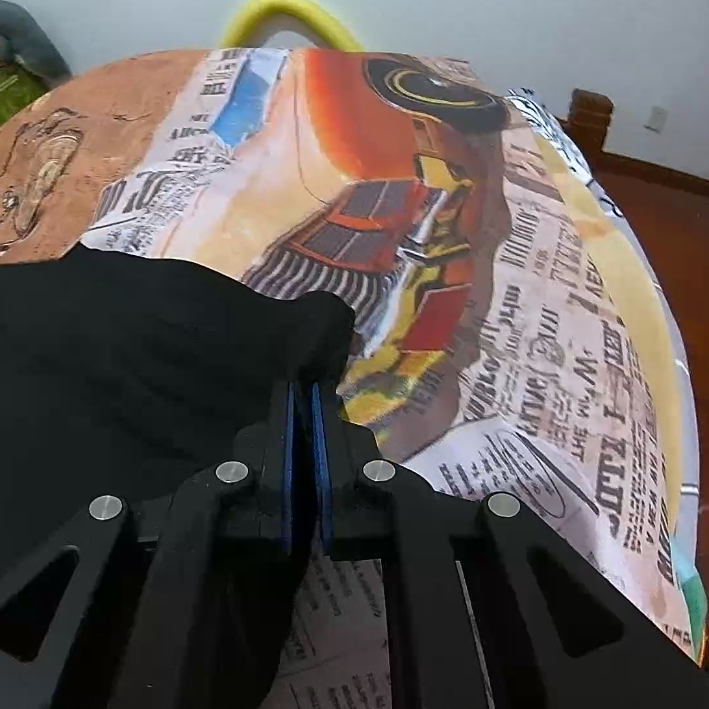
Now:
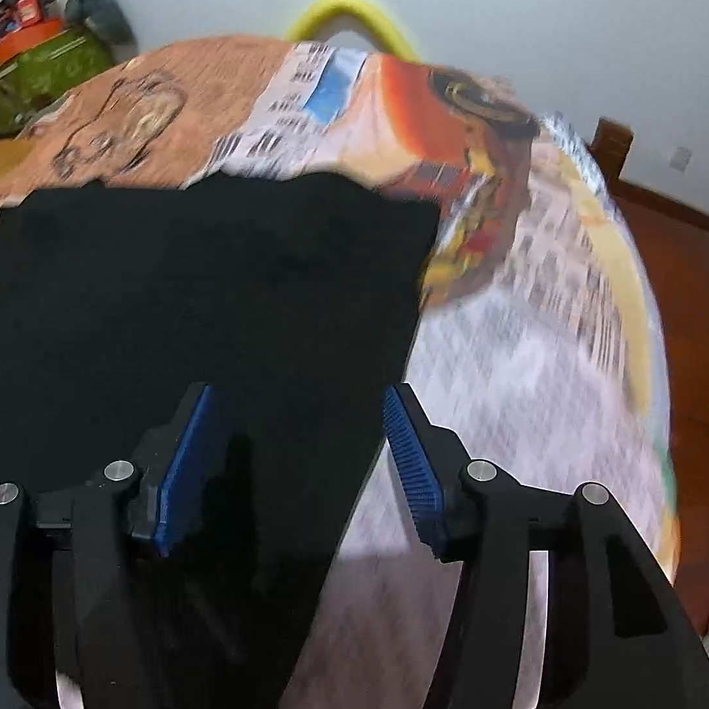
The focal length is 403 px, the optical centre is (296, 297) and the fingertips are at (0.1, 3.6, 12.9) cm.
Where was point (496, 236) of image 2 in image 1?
[466, 287]
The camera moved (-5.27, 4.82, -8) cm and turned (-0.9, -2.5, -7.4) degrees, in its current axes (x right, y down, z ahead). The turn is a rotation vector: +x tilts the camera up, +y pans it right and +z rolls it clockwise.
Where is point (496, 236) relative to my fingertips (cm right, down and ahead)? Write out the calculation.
Same point in image 1: (466, 287)
Lens distortion: too large to triangulate
Depth by eye: about 25.7 cm
Right of the camera: about 14.2 cm
Down from the camera: about -4.4 cm
From the fingertips = (right, down, depth) - fingertips = (14.2, -4.4, 25.7) - (0.1, 3.6, 12.9) = (14.1, -8.0, 12.8) cm
Between the fingers? no
